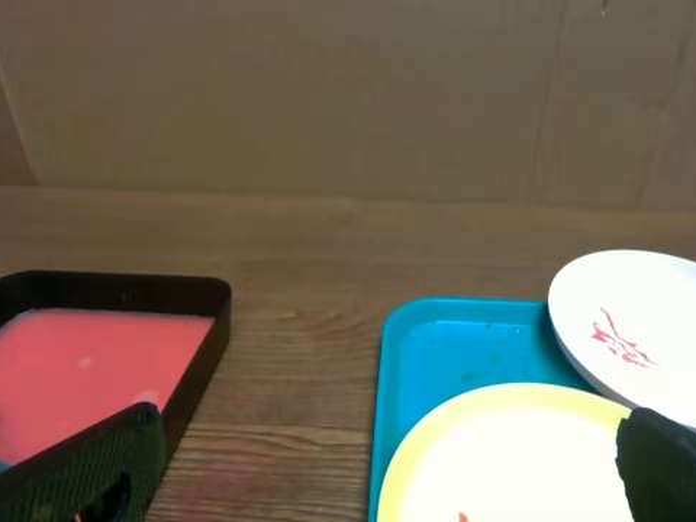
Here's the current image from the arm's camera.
left/right distance from the fingertips to the yellow-green plate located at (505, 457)
Answer:
67 mm right, approximately.
Relative to the gripper, is the tray located at (464, 345) on the left? Write 1 for yes and 0 for no.
Answer:
0
How far vertically does the yellow-green plate sit from the gripper's forward line, in the gripper's own frame?
Answer:
Looks like 154 mm down.
